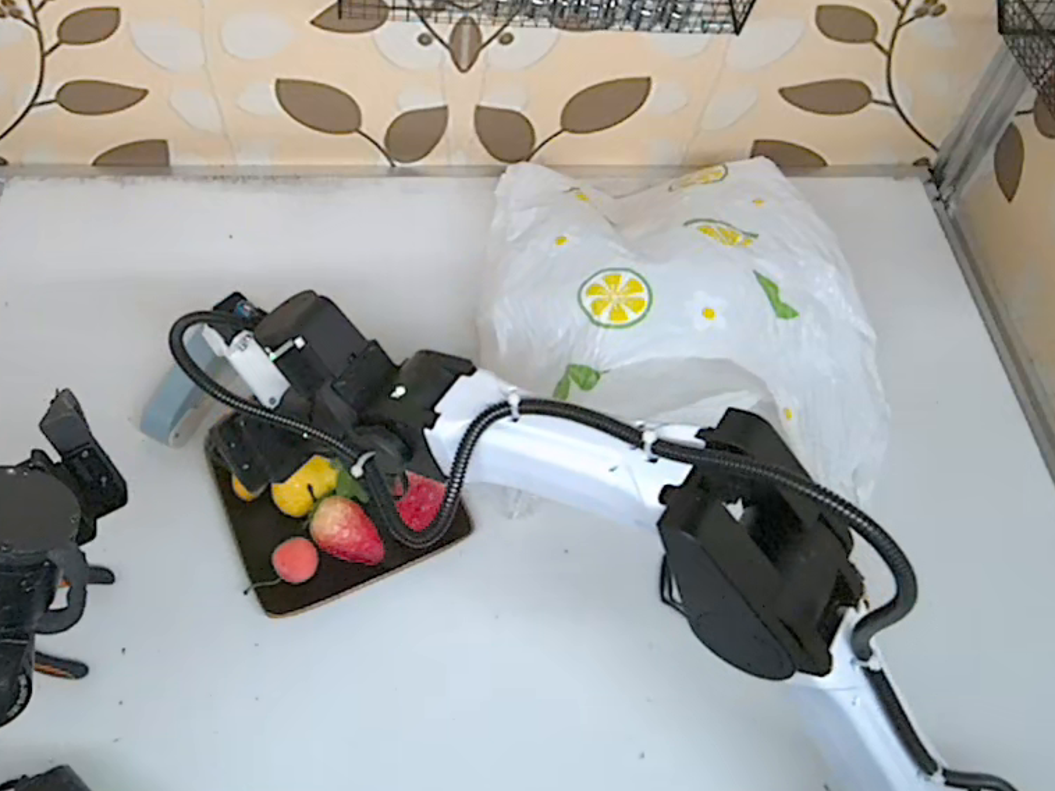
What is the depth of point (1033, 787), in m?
0.693
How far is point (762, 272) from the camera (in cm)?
93.3
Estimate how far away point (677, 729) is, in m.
0.839
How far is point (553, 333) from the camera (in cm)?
92.9
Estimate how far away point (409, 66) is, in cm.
114.1
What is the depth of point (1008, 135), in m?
1.182
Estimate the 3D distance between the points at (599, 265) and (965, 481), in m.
0.409
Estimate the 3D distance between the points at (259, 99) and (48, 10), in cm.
24.5
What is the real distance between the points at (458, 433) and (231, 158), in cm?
70.0
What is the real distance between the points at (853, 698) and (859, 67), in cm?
76.9
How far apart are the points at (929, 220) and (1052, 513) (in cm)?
36.8
